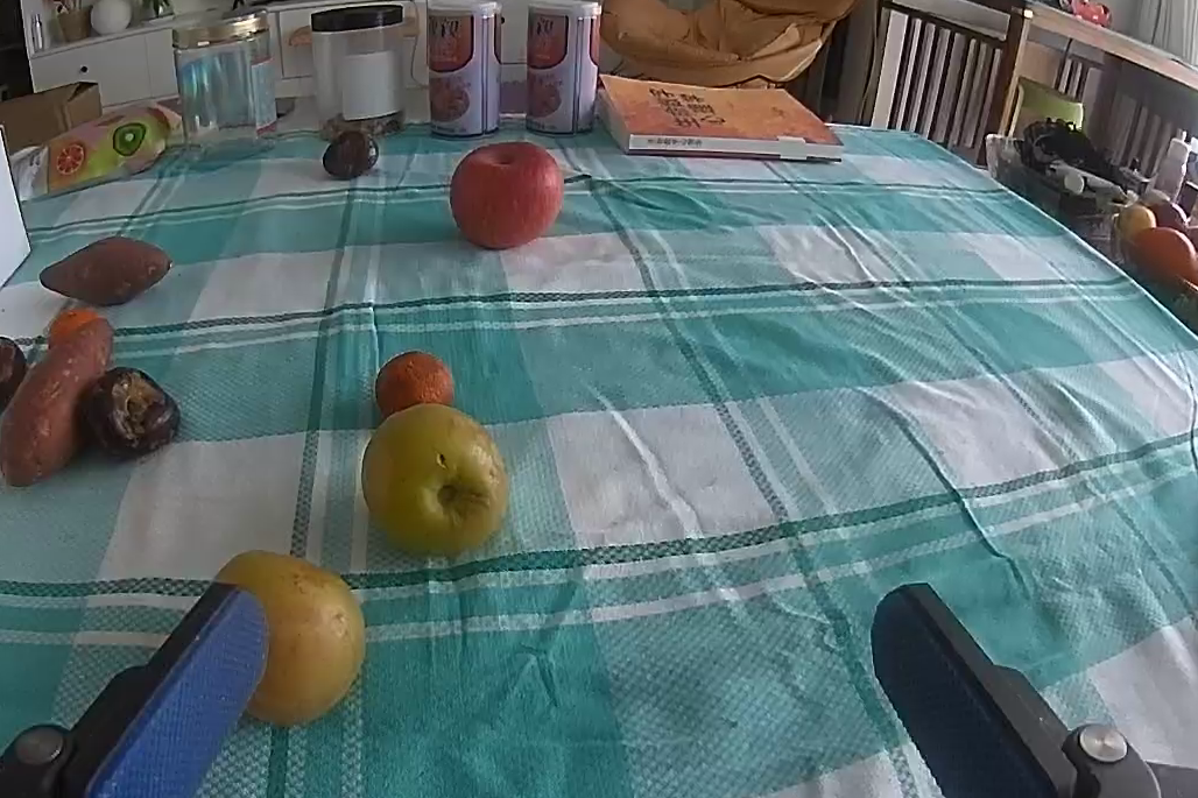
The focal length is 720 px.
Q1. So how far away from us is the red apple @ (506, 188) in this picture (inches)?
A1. I'd estimate 15.7 inches.

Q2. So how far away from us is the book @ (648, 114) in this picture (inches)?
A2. I'd estimate 23.5 inches.

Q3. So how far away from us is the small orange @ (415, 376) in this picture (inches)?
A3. I'd estimate 11.1 inches.

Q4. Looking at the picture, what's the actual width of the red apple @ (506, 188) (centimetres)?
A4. 6.6 centimetres

